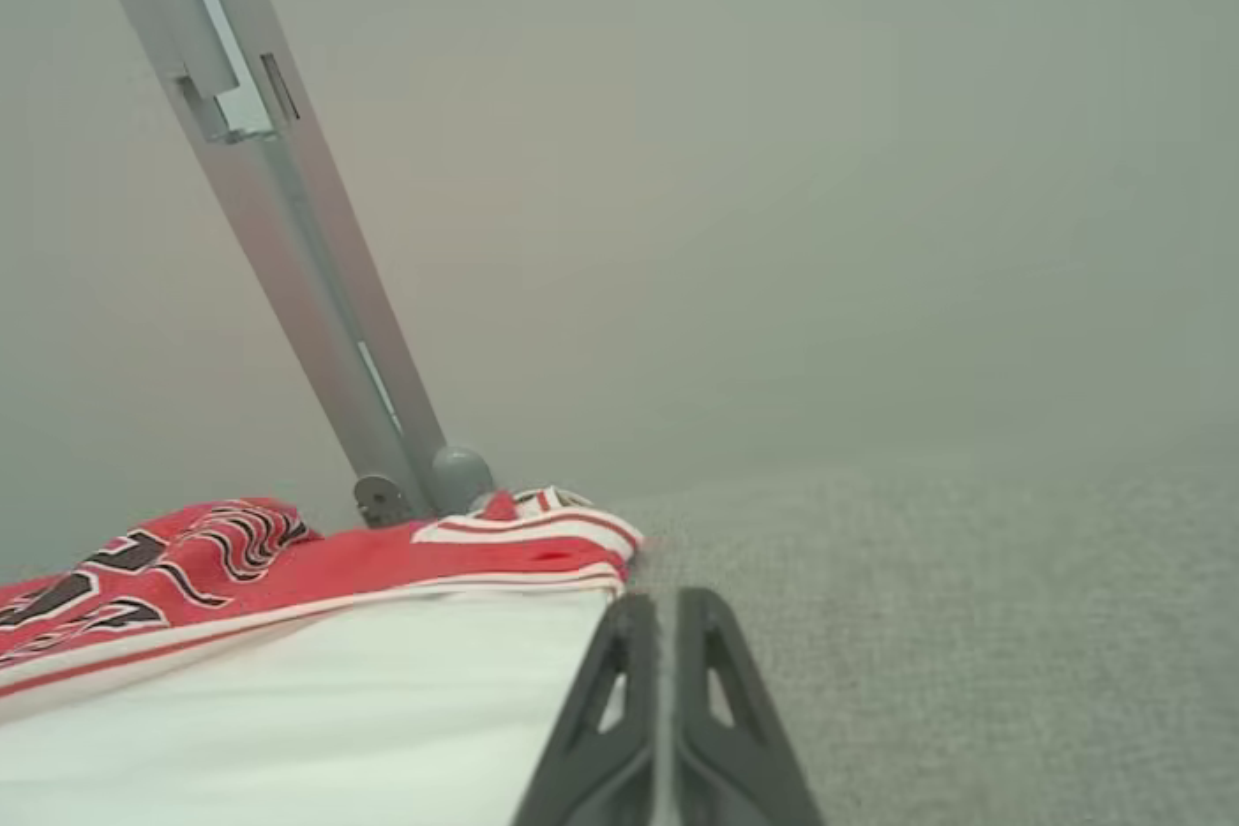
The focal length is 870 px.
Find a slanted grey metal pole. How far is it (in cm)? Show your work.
Position in the image: (283, 216)
Edges: (231, 230), (340, 180)
Size in the image = √((340 − 231)² + (230 − 180)²) = 120 px
True size ≈ 7.8 cm
Distance from the camera = focal length × true size ÷ size in the image = 870 × 7.8 ÷ 120 = 56.5 cm
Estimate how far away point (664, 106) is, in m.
0.49
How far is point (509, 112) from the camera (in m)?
0.50
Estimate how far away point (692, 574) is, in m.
0.24
